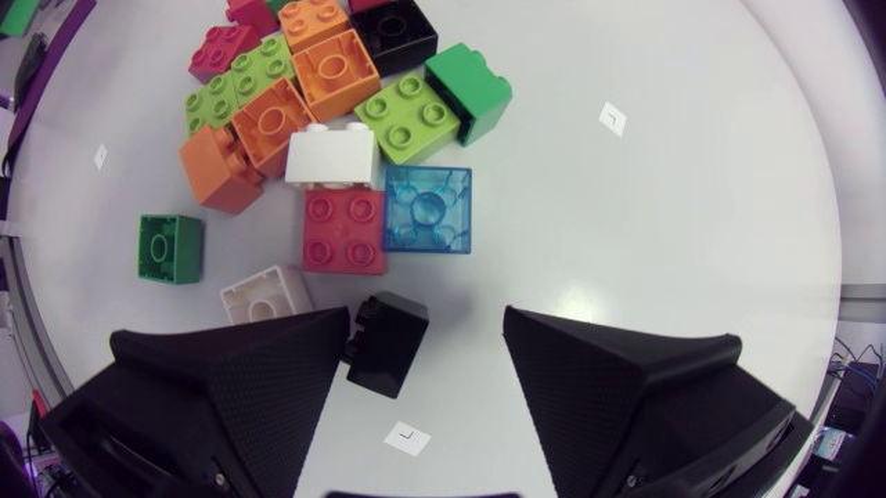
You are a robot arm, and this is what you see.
(1) Determine whether the translucent blue brick is wider than 0.6 inches.
Solution: Yes
